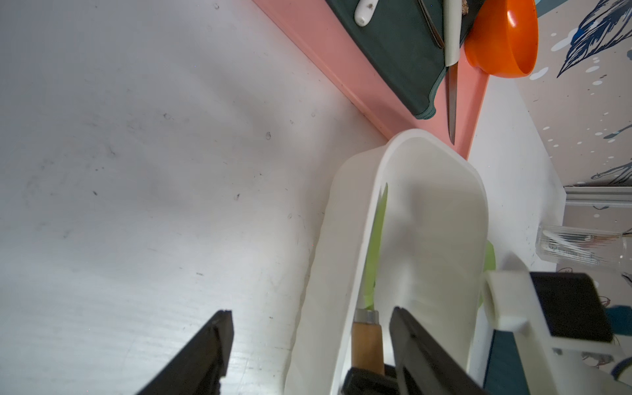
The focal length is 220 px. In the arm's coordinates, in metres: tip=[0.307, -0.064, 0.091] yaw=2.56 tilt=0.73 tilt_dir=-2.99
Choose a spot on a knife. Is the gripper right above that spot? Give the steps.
Knife: pixel (451, 22)
Going straight down, the gripper lands at: (252, 267)
Gap right in the image ≈ 0.234 m
Gap up in the image ≈ 0.240 m
Image right, in the arm's axes = (cos(yaw), sin(yaw)) = (cos(2.56), sin(2.56)) = (-0.836, 0.549)
Image up, in the arm's axes = (-sin(yaw), cos(yaw)) = (-0.549, -0.836)
Move = gap right × image right + gap up × image up = 0.234 × (-0.836, 0.549) + 0.240 × (-0.549, -0.836) = (-0.327, -0.072) m
Target = tip + move = (0.307, -0.064) + (-0.327, -0.072) = (-0.020, -0.136) m
Length of the move = √((-0.327)² + (-0.072)²) = 0.335 m
Lined up (within 0.02 m)? 0.335 ≥ 0.02, so no
